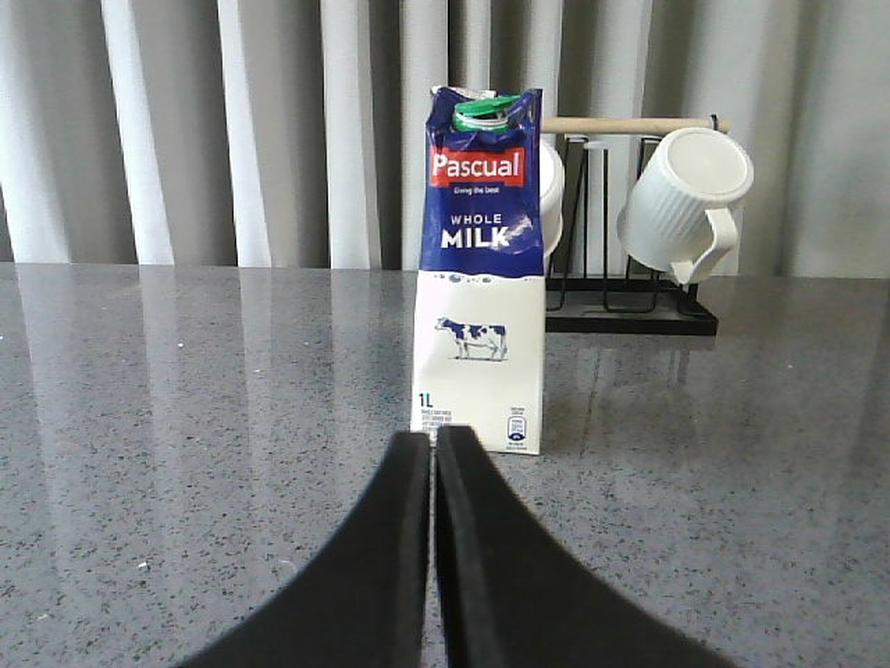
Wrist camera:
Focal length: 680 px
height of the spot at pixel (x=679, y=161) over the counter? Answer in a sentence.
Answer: Its height is 14.5 cm.
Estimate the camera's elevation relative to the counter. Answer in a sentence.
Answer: It's 20.2 cm up.
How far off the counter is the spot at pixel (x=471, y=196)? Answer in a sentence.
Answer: It's 14.8 cm up.
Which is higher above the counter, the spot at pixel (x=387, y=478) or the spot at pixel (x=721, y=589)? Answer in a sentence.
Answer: The spot at pixel (x=387, y=478) is higher.
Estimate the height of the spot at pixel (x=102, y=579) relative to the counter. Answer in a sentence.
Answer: It's 0.0 cm up.
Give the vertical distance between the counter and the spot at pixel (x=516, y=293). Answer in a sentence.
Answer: Its height is 9.9 cm.
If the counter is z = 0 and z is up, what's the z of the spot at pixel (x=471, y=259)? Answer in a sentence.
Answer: Its height is 11.7 cm.
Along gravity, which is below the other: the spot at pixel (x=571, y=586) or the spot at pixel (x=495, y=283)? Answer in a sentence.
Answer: The spot at pixel (x=495, y=283) is lower.
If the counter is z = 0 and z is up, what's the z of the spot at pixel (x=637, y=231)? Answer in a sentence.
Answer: It's 8.6 cm up.
